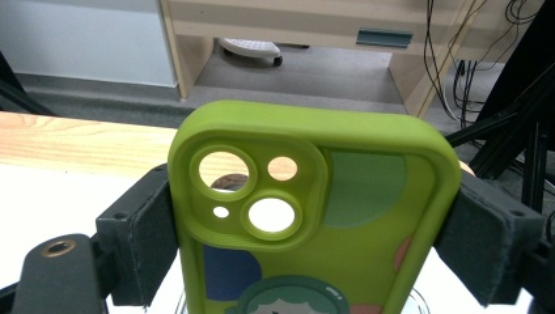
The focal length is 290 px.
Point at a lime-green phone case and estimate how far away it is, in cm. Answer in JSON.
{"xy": [331, 258], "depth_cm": 8.7}
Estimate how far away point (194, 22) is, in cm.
119.3
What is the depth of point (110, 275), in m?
0.062
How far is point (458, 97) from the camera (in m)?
1.440
